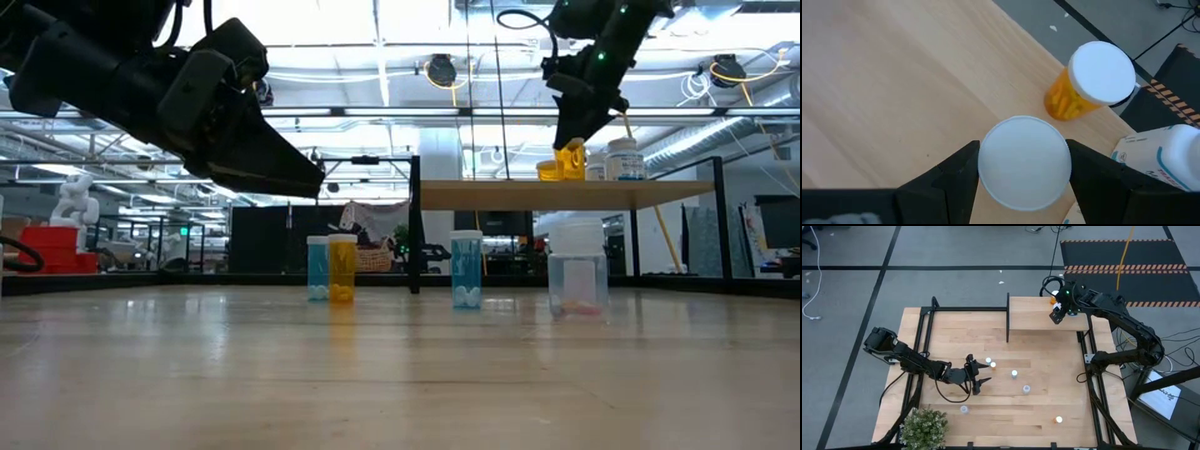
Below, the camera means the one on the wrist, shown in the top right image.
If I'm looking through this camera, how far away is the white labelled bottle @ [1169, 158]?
0.131 m

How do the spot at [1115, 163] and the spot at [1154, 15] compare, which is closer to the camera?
the spot at [1115, 163]

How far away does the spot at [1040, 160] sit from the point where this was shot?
0.096 m

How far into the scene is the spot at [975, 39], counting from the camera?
0.199 m

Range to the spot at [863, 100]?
0.169 m

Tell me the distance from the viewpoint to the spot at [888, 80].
0.177 m

